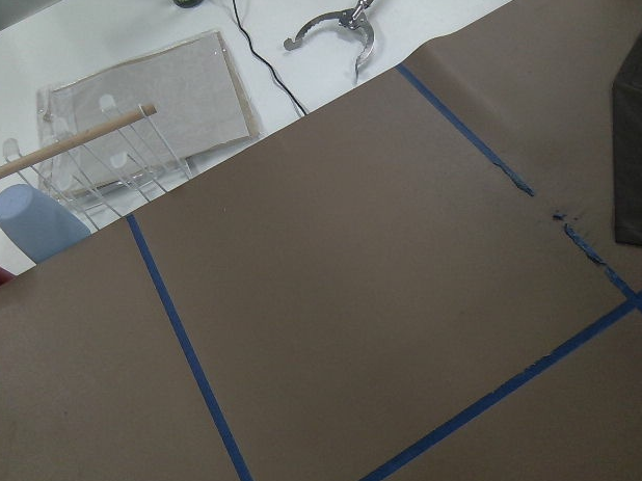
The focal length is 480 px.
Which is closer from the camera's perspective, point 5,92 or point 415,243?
point 415,243

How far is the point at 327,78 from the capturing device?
2.611ft

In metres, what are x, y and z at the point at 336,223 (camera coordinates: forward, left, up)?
(0.552, -0.017, 0.019)

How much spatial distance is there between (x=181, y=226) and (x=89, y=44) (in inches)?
22.08

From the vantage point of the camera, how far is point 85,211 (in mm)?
723

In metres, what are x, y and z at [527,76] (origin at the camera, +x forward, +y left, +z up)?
(0.610, -0.260, 0.207)

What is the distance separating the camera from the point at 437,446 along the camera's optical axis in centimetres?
43.1

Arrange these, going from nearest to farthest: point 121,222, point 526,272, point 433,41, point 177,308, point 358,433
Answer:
point 358,433
point 526,272
point 177,308
point 121,222
point 433,41

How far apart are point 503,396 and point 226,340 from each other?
27.5cm

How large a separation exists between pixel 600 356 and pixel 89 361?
51.2 cm

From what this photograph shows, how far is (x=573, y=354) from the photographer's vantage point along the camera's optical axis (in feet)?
1.48

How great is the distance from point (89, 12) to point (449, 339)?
939mm

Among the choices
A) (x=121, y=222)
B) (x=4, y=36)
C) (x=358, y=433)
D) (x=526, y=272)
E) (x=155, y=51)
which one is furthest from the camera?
(x=4, y=36)

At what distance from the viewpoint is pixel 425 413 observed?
44.5cm

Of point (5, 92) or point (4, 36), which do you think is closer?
point (5, 92)

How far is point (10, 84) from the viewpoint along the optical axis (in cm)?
89.4

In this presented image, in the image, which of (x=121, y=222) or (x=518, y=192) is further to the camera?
(x=121, y=222)

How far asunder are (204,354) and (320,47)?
1.875 ft

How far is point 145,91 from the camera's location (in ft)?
2.73

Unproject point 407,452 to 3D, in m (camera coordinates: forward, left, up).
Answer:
(0.432, -0.078, -0.190)

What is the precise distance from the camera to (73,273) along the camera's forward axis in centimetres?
57.2

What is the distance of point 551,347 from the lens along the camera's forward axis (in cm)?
45.6
